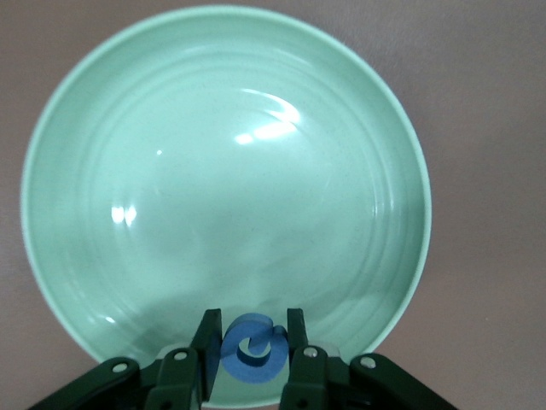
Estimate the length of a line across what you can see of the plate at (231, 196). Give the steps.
Actual size ≈ 19.2 cm
Opposite edges: (21, 189), (428, 181)
Size in the image = √((428 − 21)² + (189 − 181)²) = 407 px
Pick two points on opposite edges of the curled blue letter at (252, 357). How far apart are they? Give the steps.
Actual size ≈ 3.1 cm
Opposite edges: (244, 382), (266, 316)
Size in the image = √((266 − 244)² + (382 − 316)²) = 70 px
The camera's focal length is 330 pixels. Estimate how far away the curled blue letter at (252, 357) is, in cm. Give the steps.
Distance = focal length × actual size / size in the image = 330 × 3.1 / 70 = 14.6 cm
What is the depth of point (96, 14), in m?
0.17
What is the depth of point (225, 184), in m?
0.18
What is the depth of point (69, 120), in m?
0.16
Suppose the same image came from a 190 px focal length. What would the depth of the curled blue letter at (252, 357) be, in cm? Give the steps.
Distance = focal length × actual size / size in the image = 190 × 3.1 / 70 = 8.4 cm
